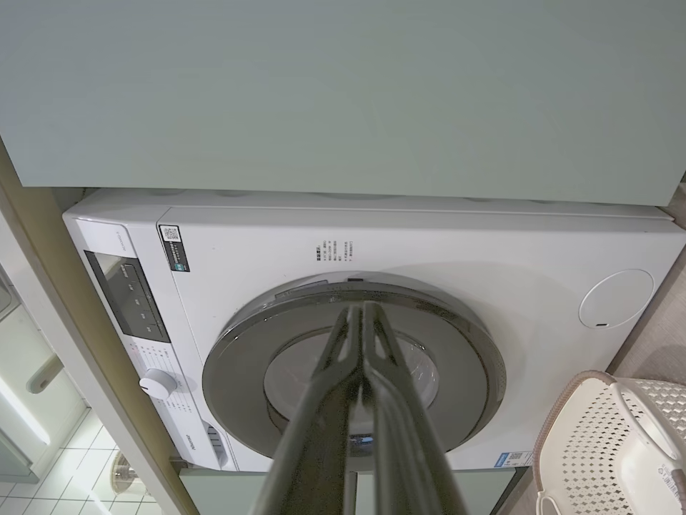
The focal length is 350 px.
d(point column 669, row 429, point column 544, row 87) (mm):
403
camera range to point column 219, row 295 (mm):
475
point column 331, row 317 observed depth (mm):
475
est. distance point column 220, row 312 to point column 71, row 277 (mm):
217
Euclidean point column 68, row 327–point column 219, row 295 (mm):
241
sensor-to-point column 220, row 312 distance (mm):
492
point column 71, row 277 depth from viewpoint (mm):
497
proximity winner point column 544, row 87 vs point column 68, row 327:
point column 544, row 87
